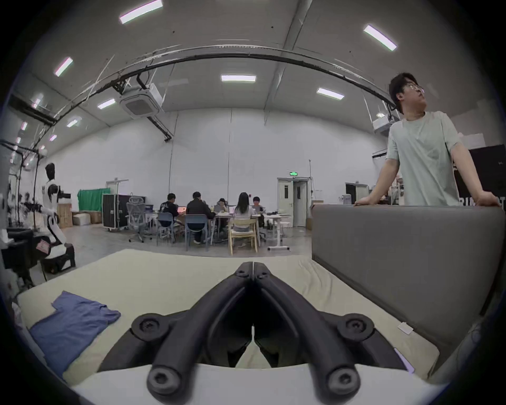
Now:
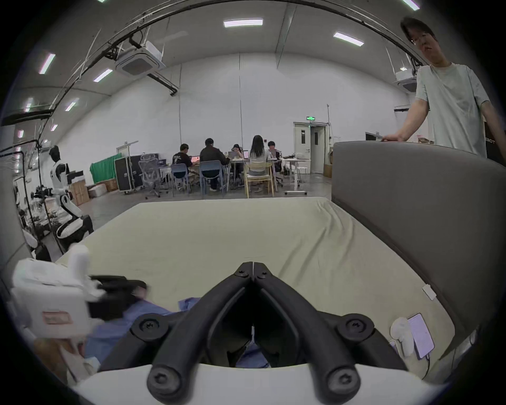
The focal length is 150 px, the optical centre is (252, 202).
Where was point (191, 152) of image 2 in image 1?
[178, 202]
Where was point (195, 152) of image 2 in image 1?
[181, 202]
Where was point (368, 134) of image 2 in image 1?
[347, 184]
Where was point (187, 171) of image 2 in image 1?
[173, 221]
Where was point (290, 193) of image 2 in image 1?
[273, 249]
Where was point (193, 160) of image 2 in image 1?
[179, 210]
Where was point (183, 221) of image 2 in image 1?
[171, 276]
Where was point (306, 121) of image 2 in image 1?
[289, 176]
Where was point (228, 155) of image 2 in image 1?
[213, 209]
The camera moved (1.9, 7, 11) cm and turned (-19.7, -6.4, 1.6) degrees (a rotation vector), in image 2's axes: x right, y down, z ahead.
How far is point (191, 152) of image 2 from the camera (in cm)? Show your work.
Match in image 1: (178, 202)
Lens distortion: too large to triangulate
Estimated depth ≈ 566.4 cm
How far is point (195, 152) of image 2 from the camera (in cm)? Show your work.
Match in image 1: (181, 202)
Lens distortion: too large to triangulate
Estimated depth ≈ 565.9 cm
